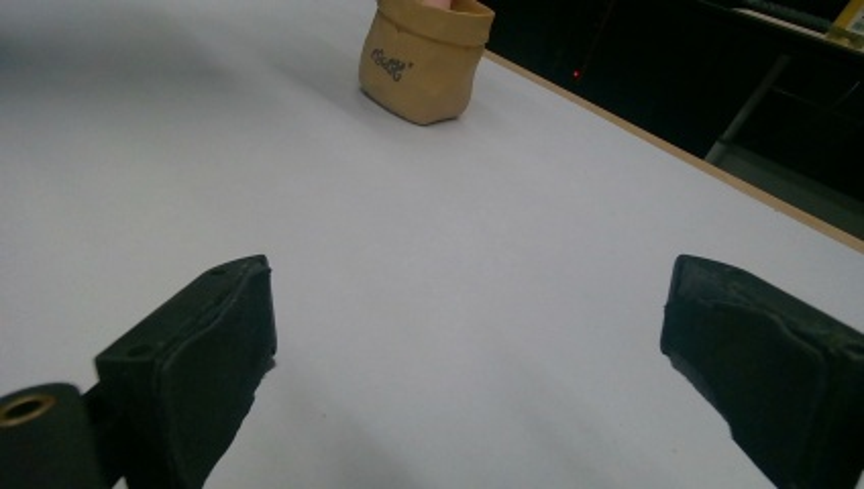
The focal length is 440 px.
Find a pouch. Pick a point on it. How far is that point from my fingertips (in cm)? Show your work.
Where the fingertips would meet: pixel (466, 270), depth ~ 11.2 cm
Pouch: pixel (424, 62), depth ~ 28.8 cm
Forward = object depth - fingertip depth = 28.8 - 11.2 = 17.6 cm
Right of the fingertips ~ -1.3 cm
Down from the fingertips ~ -12.5 cm
Distance = sqrt(forward**2 + right**2 + down**2) = sqrt(17.6**2 + (-1.3)**2 + (-12.5)**2) = 21.6 cm
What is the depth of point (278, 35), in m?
0.391
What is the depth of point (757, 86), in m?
1.321
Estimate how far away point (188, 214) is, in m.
0.191
